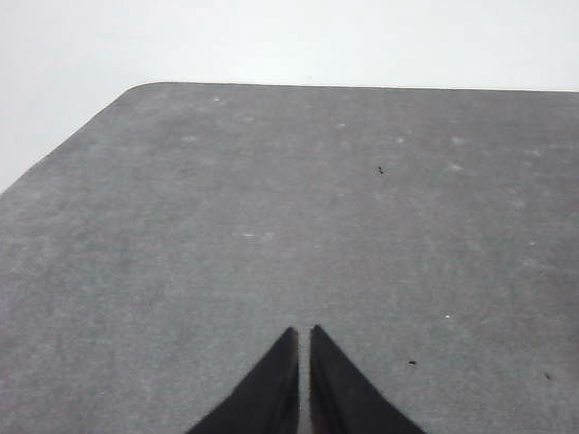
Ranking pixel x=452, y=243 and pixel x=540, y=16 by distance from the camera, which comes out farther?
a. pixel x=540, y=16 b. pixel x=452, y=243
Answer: a
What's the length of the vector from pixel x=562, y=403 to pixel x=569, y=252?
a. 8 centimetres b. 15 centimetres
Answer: b
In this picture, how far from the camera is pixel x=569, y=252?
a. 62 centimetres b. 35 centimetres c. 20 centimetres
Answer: b
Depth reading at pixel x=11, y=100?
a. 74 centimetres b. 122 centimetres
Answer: a
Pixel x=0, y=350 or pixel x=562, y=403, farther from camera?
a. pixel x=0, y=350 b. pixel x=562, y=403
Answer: a
